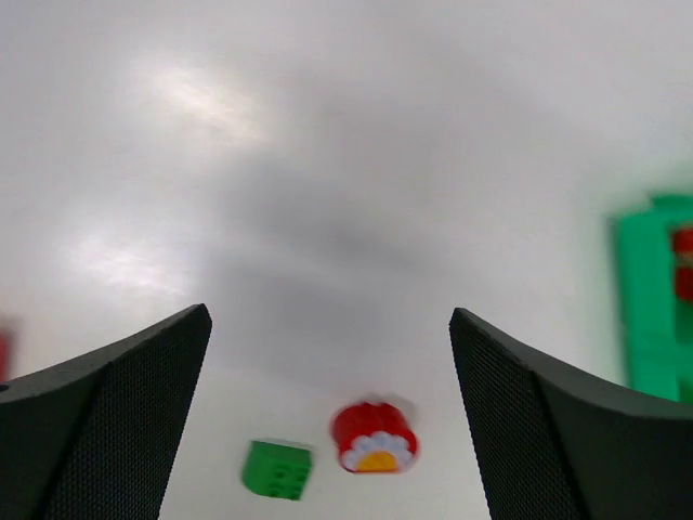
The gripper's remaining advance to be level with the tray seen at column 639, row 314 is 0.101 meters.
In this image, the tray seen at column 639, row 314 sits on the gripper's right.
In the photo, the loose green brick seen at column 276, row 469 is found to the left of the gripper.
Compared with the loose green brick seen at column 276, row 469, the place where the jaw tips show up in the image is higher.
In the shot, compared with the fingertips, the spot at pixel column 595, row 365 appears lower.
